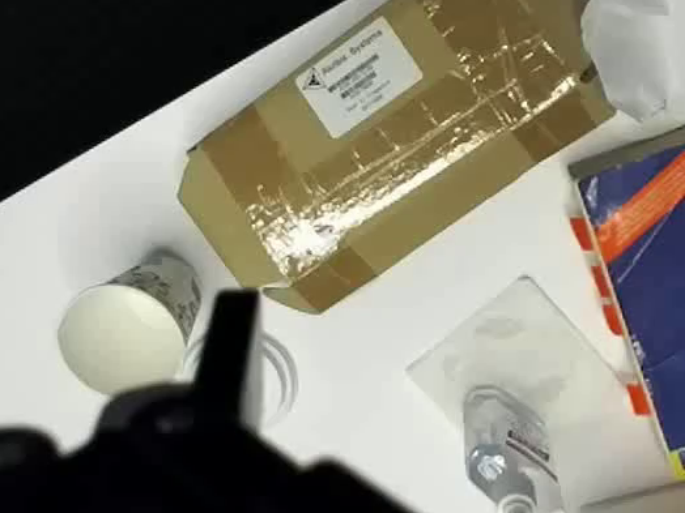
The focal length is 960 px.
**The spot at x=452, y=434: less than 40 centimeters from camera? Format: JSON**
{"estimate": false}

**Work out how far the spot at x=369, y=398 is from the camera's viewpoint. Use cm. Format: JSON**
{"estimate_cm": 76.8}

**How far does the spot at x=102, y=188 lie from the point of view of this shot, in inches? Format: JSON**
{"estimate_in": 29.2}

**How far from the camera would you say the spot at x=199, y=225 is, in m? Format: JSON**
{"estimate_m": 0.693}

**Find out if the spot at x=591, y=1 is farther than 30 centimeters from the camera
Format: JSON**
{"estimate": true}

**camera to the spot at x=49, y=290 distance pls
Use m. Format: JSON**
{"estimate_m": 0.772}

